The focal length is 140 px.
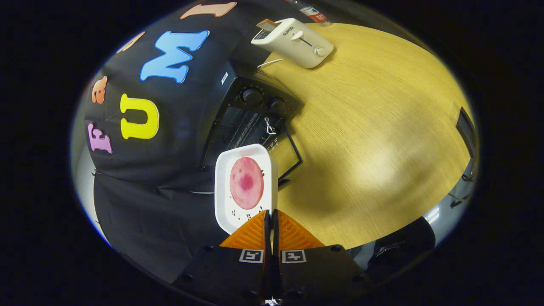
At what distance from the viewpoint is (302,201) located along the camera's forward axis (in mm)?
278

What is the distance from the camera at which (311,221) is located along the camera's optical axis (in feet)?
0.81

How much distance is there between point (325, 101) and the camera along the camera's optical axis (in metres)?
0.27

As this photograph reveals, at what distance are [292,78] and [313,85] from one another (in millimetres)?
119

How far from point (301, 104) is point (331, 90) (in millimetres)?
95

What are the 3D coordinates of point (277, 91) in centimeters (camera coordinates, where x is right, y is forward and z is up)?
(0.4, 24.8, 14.6)

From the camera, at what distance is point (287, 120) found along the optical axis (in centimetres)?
36.2

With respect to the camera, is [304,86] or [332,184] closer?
[332,184]

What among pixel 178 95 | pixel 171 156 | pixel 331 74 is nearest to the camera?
pixel 331 74

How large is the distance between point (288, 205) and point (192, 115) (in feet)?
2.22

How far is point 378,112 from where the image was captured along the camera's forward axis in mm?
170

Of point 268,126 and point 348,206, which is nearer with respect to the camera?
point 348,206

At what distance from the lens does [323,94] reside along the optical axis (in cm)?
27.3

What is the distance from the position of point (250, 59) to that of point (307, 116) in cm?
52.2

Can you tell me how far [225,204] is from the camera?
20.6 cm

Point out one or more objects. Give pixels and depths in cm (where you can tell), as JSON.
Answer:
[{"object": "white pop-up toaster", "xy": [293, 42]}, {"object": "bottle", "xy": [313, 12]}, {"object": "wooden table", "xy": [374, 127], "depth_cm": 17.8}, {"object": "dark chair", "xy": [465, 127]}, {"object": "black toaster oven", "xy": [250, 119]}, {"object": "white rectangular plate", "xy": [225, 186], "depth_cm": 21.4}]

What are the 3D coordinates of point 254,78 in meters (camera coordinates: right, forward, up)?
(-0.039, 0.207, 0.158)

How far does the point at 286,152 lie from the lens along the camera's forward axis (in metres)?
0.34
